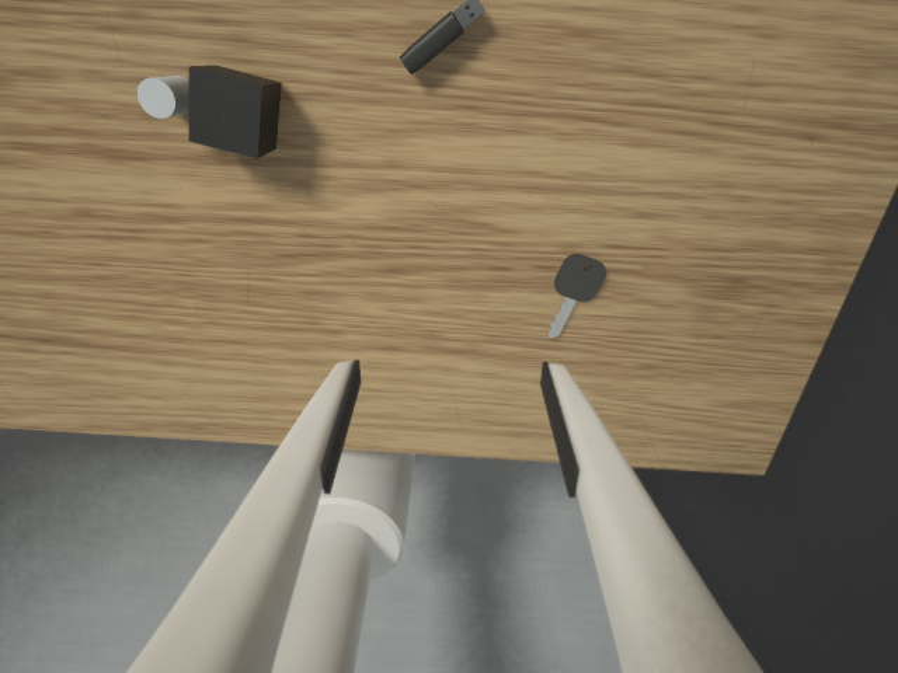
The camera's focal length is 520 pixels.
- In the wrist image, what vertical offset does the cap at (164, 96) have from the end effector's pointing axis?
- 5.5 cm up
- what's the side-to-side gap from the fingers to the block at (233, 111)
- 9.8 cm to the left
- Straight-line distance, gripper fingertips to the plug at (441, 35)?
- 17.0 cm
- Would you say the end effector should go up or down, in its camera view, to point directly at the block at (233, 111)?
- up
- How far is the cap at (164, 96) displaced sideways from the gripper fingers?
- 12.9 cm to the left
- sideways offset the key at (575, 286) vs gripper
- 7.0 cm to the right
